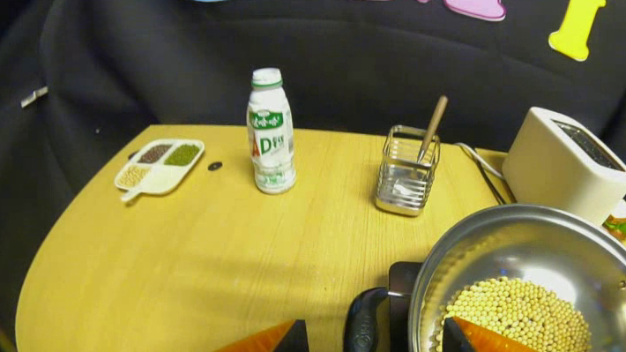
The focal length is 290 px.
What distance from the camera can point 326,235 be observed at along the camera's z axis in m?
0.37

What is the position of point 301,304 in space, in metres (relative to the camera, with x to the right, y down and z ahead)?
(-0.019, 0.160, 0.284)

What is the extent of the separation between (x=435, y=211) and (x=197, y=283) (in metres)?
0.36

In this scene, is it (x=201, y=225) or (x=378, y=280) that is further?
(x=201, y=225)

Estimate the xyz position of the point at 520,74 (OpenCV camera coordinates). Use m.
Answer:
(0.498, -0.310, 0.526)

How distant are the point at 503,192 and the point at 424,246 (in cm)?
22.4

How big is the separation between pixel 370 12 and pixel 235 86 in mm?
366

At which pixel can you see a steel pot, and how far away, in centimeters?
[552, 250], 20.8 centimeters

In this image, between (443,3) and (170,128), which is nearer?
(443,3)

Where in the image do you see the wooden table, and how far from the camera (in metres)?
(181, 270), 0.323 metres

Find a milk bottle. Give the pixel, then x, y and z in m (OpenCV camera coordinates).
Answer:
(272, 131), at (-0.058, -0.069, 0.381)

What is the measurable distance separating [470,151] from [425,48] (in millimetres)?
287

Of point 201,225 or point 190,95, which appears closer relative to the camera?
point 201,225

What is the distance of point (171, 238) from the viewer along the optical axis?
0.37m

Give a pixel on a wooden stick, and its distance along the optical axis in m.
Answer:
(434, 123), 0.391 m

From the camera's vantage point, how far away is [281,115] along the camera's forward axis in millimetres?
377

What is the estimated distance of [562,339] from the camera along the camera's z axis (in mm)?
144

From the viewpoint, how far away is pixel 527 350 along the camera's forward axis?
72 millimetres

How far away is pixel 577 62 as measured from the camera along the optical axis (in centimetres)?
45.1

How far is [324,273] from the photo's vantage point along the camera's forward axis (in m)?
0.32

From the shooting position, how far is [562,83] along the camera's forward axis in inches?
19.88
